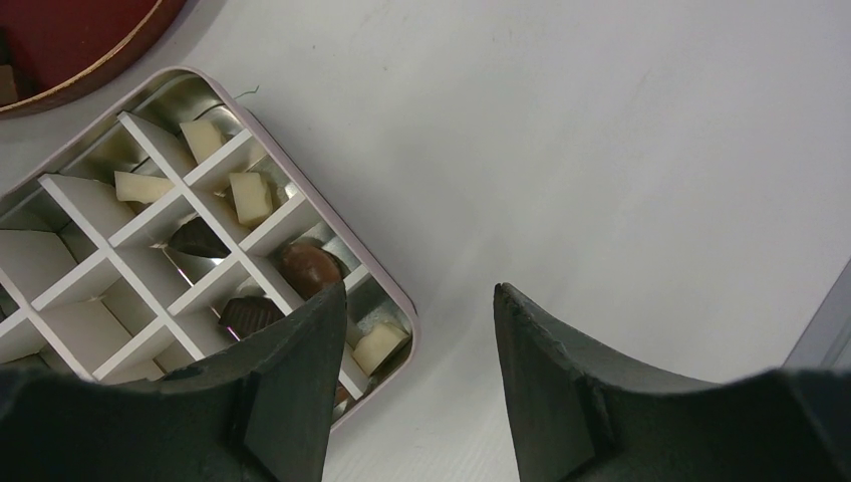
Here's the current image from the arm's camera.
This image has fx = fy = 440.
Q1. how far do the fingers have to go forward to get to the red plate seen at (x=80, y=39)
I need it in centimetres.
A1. About 16.8 centimetres

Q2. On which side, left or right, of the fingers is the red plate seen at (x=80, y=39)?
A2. Left

